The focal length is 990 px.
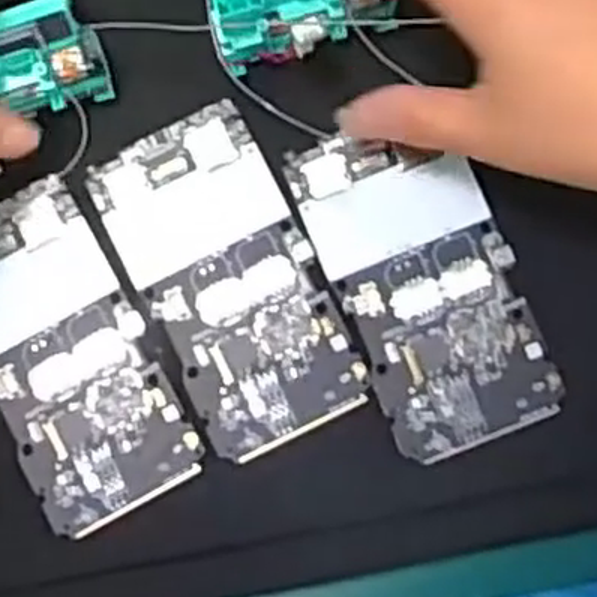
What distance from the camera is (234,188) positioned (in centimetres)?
39.0

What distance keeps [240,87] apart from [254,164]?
3.1cm

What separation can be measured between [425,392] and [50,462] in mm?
146

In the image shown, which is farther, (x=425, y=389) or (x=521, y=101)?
(x=425, y=389)

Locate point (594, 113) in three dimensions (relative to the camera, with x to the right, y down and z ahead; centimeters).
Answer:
(9.4, -5.9, 32.3)

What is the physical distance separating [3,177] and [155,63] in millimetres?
76

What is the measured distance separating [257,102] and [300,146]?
0.025m

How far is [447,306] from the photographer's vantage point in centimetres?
38.2

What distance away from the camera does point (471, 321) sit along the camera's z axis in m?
0.382

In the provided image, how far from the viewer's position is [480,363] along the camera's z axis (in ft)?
1.244

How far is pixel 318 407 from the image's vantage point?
1.242 ft

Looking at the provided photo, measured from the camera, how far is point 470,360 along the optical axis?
380mm

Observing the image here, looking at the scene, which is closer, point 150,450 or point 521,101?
point 521,101

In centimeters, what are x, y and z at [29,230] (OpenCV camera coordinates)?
(-10.7, -2.7, 39.0)

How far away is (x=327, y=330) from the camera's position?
382 mm

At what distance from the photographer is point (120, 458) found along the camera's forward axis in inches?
14.80

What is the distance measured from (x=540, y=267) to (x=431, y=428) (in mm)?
74

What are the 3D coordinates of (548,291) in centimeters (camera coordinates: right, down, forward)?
(9.5, -0.3, 38.5)

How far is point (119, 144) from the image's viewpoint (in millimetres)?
394

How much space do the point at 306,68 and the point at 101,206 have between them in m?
0.098
